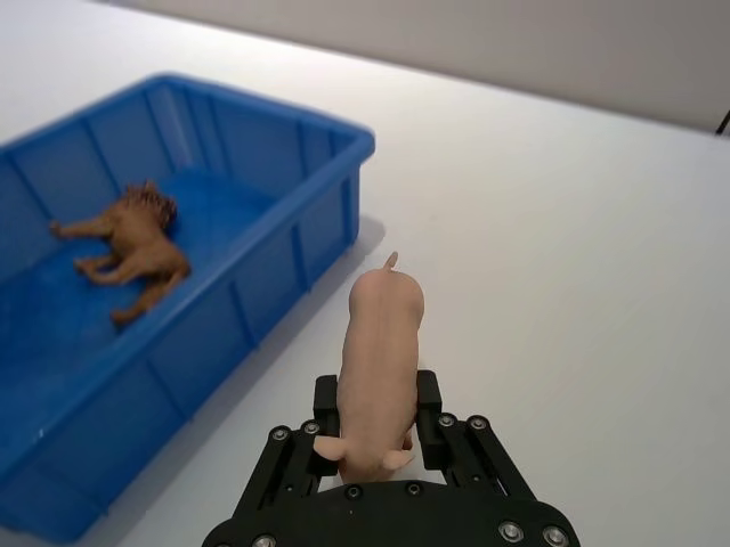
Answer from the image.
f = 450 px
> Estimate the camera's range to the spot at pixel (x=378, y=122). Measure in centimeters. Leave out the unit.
41.0
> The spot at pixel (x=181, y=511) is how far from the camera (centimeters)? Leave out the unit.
18.4
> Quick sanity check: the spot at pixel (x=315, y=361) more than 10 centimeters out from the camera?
Yes.
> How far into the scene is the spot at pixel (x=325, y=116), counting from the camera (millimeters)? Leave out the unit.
271
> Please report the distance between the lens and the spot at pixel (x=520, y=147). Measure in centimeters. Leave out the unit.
37.8
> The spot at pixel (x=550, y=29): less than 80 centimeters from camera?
Yes.
